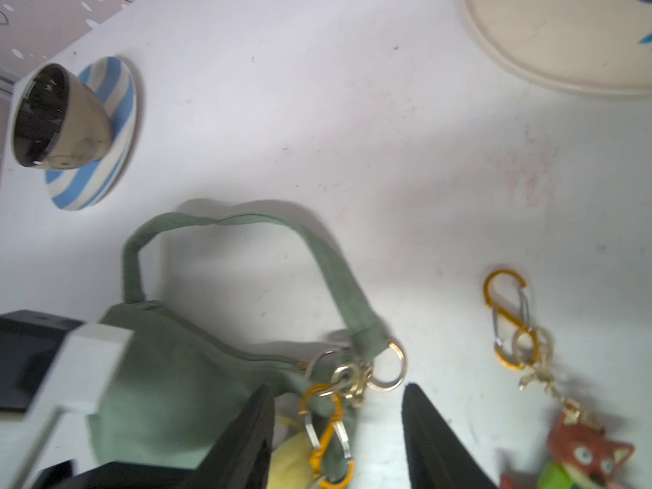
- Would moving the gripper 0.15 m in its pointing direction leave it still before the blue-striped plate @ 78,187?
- yes
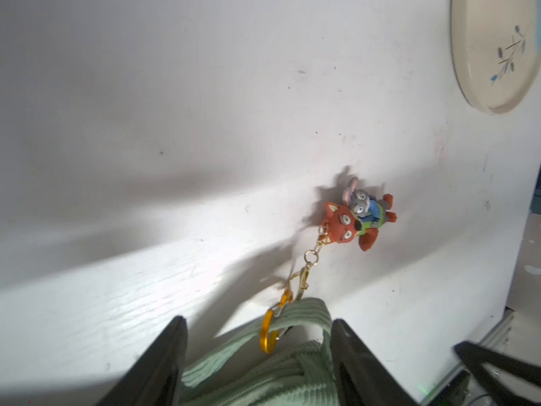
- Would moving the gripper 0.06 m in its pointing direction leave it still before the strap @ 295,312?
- no
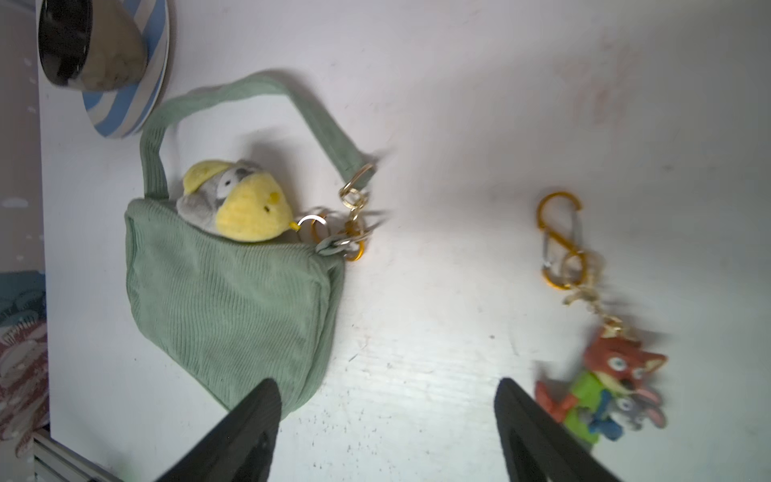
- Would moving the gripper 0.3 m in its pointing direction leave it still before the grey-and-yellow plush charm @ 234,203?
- no
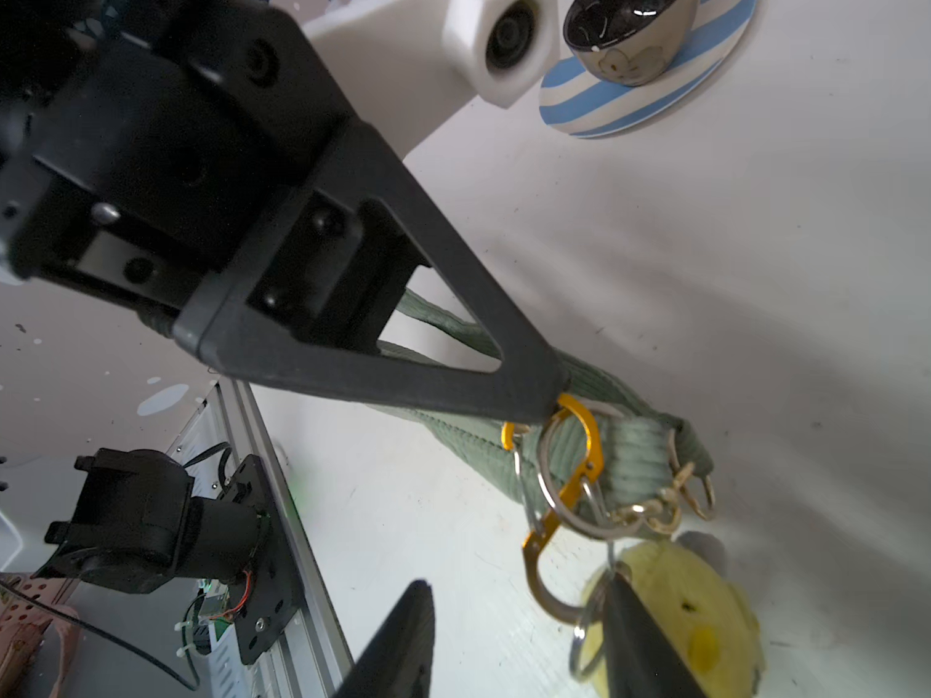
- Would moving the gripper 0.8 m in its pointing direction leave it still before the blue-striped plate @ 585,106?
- no
